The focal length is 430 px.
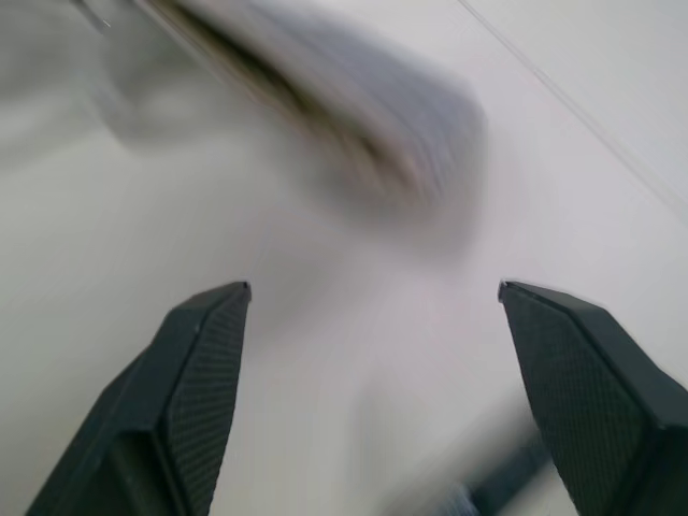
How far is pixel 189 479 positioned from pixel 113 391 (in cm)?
1.8

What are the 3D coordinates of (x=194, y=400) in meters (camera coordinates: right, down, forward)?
(-0.023, 0.022, 0.067)

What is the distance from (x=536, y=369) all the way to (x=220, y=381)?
6.2cm

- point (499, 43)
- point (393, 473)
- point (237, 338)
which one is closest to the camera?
point (237, 338)

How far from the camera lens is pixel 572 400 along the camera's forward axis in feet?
0.233

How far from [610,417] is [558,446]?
0.60 inches

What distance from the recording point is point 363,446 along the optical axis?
15.5 centimetres

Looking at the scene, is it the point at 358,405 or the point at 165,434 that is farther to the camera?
the point at 358,405

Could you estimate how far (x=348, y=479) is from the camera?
14.8cm

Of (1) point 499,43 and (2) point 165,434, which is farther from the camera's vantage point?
(1) point 499,43

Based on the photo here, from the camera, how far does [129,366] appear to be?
0.066 metres

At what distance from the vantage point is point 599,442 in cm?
6.5

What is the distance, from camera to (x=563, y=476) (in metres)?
0.073

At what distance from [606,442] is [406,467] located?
0.108m

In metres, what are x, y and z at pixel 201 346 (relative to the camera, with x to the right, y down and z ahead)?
(-0.023, 0.015, 0.070)

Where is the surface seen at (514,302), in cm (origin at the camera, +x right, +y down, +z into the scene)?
(4.0, 1.0, 9.6)

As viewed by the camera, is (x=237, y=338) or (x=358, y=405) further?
(x=358, y=405)

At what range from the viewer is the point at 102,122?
199 mm

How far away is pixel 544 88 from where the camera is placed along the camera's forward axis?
0.273 meters

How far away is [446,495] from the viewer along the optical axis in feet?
0.519

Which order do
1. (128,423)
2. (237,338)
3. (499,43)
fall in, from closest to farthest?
(128,423) → (237,338) → (499,43)

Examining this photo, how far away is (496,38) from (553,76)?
0.047 meters
